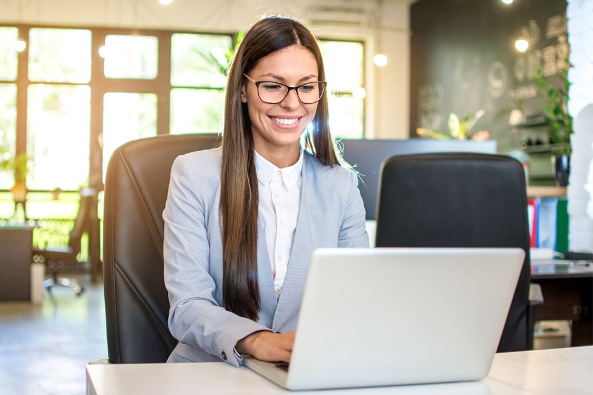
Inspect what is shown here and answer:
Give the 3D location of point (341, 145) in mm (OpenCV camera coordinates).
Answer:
(146, -168, 2268)

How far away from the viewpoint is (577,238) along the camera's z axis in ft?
11.8

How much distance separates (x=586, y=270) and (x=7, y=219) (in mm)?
7183

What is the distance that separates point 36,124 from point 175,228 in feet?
26.1

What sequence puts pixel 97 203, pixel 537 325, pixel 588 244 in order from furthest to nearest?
pixel 97 203 > pixel 537 325 > pixel 588 244

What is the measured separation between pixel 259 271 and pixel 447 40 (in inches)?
306

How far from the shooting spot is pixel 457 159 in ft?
6.56

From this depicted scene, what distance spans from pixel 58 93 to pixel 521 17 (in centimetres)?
542

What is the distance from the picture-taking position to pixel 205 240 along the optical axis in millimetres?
1345

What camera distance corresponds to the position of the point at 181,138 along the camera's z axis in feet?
5.16

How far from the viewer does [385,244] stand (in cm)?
199

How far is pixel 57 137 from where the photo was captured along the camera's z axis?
28.5 feet

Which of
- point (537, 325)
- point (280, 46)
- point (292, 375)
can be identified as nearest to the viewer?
point (292, 375)

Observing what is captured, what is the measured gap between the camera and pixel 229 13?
8.80m

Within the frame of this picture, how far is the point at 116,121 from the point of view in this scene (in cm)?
872

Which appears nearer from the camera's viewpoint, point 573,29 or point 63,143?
point 573,29

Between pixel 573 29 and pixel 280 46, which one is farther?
pixel 573 29

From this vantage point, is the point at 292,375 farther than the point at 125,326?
No

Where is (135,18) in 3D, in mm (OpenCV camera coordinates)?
(-1954, -2172, 8609)

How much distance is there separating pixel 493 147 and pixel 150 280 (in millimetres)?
2173

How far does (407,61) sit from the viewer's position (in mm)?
9469

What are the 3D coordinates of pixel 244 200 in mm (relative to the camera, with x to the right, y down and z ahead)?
(-103, 5, 1394)

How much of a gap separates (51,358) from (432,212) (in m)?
3.06
